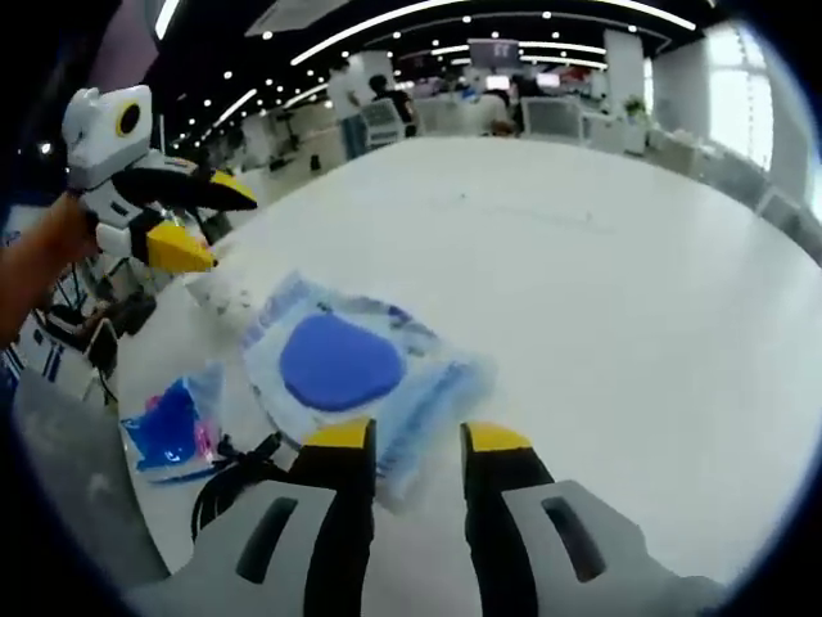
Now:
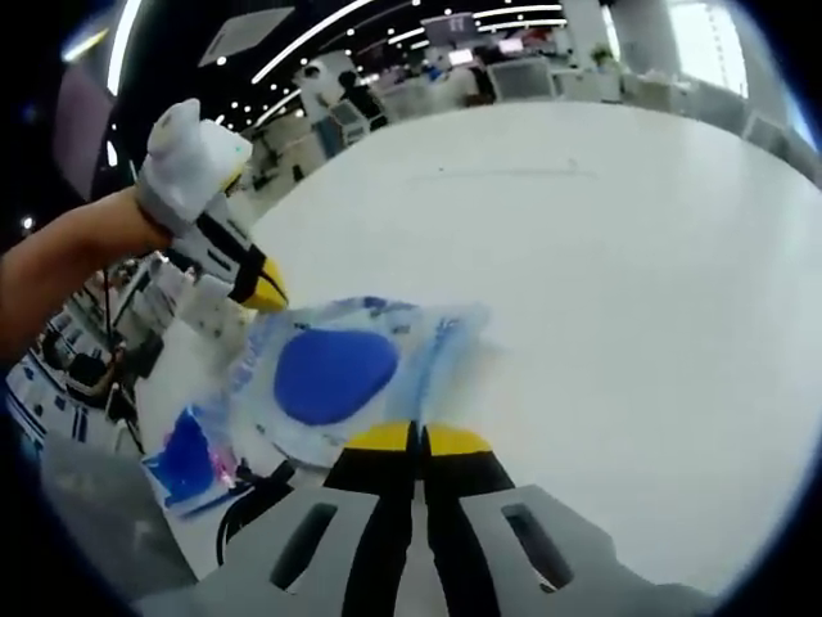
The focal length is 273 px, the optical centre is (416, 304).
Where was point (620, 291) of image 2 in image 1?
[610, 342]
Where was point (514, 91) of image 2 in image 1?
[542, 127]
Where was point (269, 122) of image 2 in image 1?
[297, 107]
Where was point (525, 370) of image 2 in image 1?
[515, 399]
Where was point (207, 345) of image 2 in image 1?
[207, 318]
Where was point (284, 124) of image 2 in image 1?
[311, 111]
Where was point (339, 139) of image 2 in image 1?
[362, 140]
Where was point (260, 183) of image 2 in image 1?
[276, 164]
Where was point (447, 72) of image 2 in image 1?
[479, 95]
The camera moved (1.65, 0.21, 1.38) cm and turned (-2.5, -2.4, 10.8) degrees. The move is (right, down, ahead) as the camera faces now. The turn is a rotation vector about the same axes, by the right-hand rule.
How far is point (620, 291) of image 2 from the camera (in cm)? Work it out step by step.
In image 1: (610, 342)
Lens distortion: too large to triangulate
Estimated depth: about 14.9 cm
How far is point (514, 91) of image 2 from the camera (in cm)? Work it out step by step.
In image 1: (542, 127)
Lens distortion: too large to triangulate
Estimated depth: about 138.1 cm
